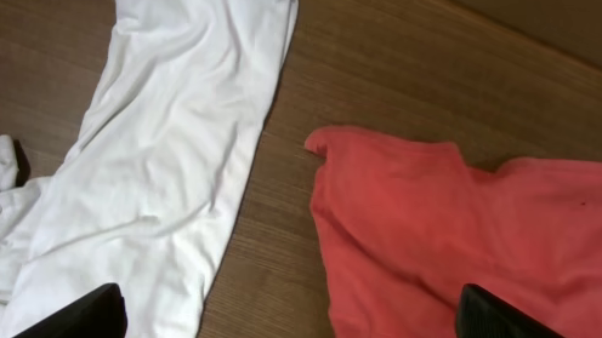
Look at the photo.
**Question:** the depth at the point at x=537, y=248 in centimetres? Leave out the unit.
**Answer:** 32.6

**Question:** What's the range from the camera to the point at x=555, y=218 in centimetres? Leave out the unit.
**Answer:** 33.3

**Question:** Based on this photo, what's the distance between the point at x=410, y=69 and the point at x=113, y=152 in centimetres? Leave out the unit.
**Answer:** 24.9

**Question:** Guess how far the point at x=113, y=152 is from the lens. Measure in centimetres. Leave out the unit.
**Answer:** 28.8

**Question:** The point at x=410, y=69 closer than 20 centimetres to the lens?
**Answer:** No

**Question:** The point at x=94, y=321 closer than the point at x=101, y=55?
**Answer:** Yes

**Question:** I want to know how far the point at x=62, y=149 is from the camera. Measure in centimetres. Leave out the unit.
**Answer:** 29.2

